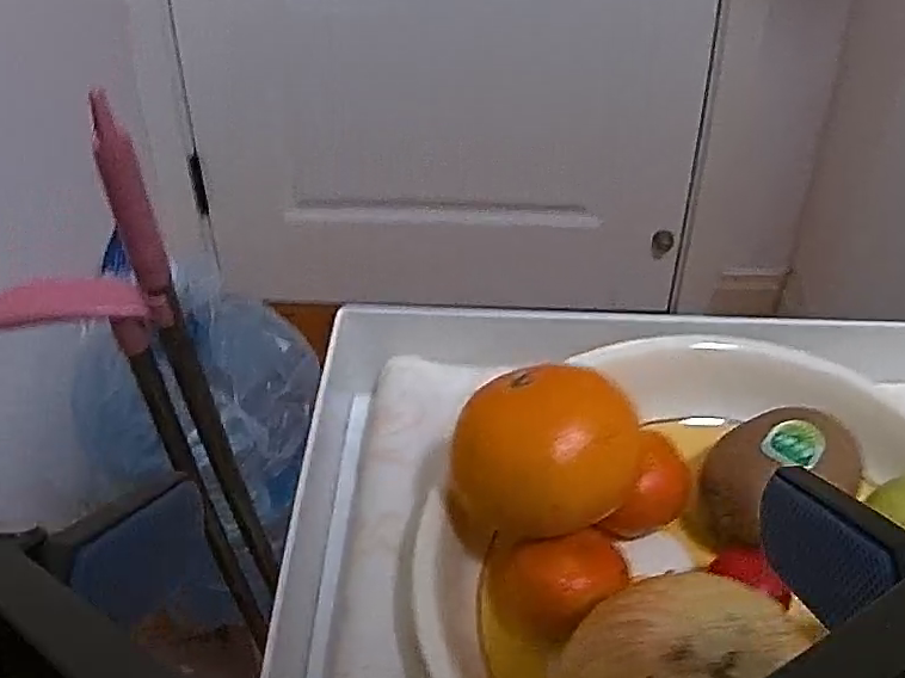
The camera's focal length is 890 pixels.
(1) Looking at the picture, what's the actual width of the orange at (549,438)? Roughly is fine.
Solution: I'd estimate 2 inches.
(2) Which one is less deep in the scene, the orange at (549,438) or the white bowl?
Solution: The orange is closer.
